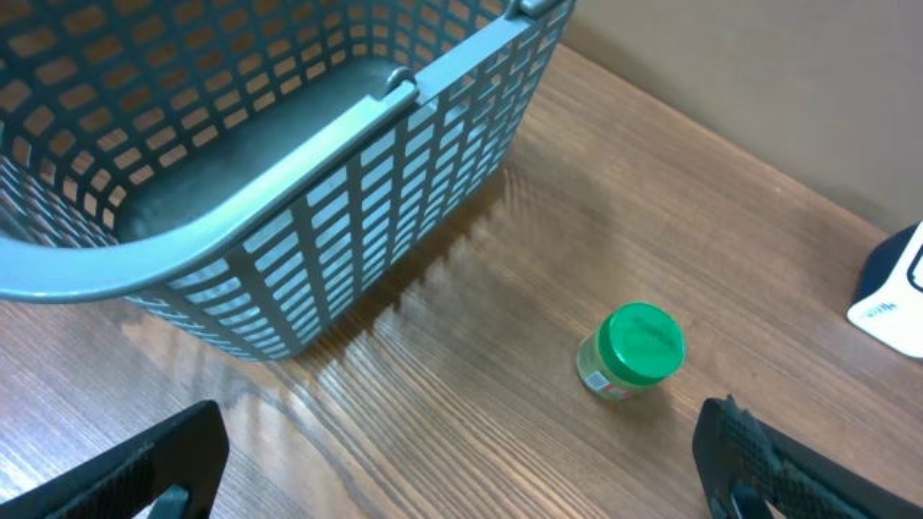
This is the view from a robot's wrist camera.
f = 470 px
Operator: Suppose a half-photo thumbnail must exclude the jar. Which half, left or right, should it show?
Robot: left
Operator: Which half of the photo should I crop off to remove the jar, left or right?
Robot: right
